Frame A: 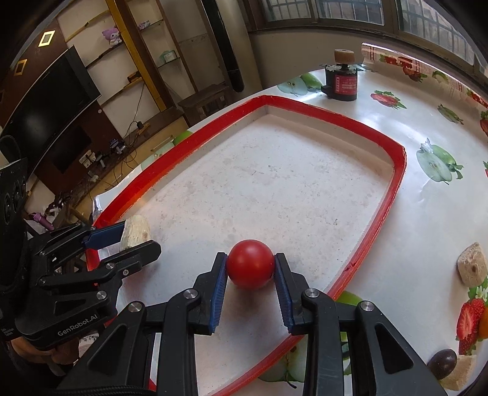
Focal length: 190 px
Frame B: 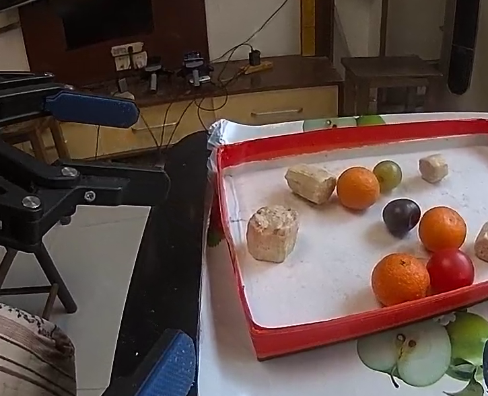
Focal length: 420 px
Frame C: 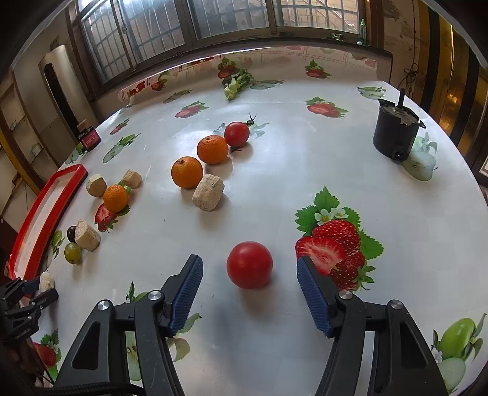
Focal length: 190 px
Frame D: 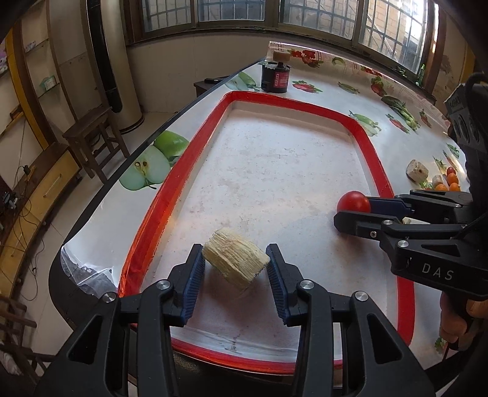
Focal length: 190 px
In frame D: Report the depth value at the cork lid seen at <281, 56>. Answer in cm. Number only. 27.5
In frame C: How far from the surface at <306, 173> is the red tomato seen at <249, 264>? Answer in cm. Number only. 11.9
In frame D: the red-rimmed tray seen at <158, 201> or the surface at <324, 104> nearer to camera red-rimmed tray seen at <158, 201>
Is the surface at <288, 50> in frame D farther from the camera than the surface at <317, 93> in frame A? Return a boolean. true
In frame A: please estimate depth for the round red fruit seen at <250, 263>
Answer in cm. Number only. 10.2
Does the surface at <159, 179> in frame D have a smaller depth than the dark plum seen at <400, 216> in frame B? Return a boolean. true
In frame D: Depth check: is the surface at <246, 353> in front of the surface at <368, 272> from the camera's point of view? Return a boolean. true
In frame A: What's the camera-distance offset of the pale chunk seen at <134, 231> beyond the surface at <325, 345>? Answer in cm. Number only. 9.4
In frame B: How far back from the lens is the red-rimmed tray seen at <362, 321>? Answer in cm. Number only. 21.0
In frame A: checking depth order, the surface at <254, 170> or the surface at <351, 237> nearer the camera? surface at <351, 237>
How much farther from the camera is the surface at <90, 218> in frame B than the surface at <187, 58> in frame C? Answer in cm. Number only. 72.5
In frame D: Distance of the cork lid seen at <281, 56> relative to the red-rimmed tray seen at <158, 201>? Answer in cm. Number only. 34.6
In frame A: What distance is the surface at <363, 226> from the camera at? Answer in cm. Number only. 13.1
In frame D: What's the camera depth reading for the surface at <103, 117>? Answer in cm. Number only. 100.7
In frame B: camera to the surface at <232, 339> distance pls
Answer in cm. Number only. 24.2
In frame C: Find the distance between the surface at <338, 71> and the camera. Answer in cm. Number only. 39.5
